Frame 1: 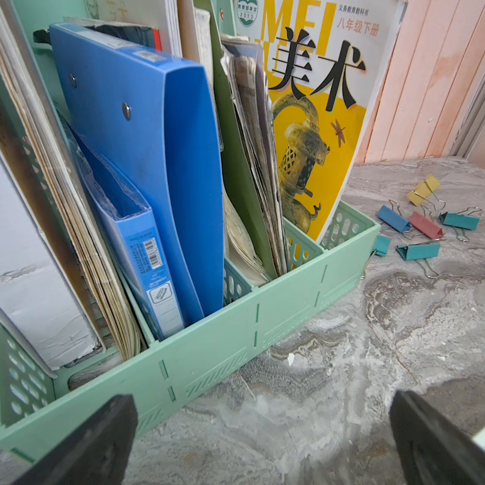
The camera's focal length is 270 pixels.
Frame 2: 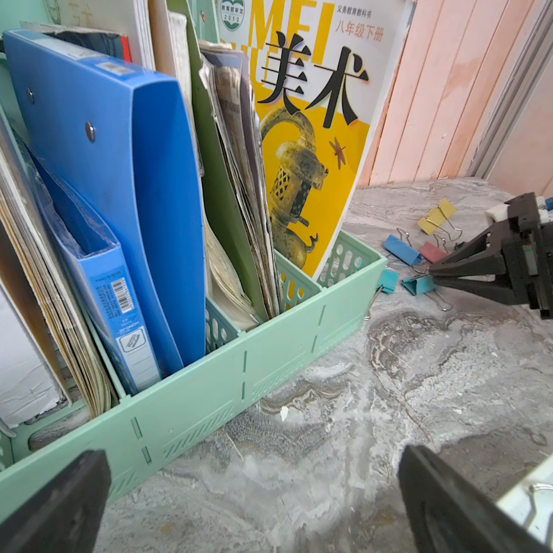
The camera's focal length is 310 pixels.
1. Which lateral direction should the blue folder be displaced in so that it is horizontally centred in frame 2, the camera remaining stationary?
right
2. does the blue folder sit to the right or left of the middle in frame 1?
left
